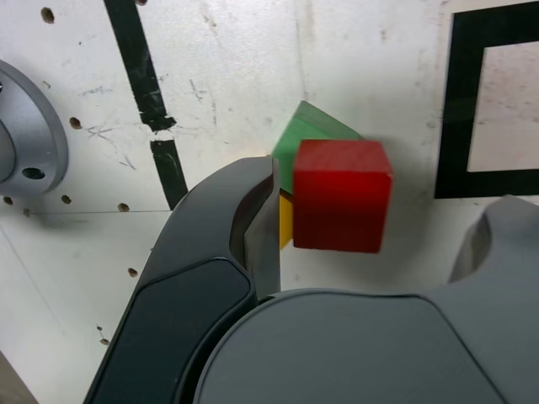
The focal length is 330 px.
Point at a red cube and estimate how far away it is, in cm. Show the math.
Pixel: (343, 177)
Edge pixels: (294, 194), (389, 197)
Apparent size = sqrt((389 - 294)^2 + (197 - 194)^2) = 95 px
Physical size: about 3.7 cm
Distance = focal length * physical size / apparent size = 330 * 3.7 / 95 = 12.9 cm
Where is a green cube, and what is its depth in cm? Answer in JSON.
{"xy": [309, 122], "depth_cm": 16.4}
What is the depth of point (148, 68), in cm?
20.0
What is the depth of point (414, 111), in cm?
18.6
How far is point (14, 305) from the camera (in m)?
0.339
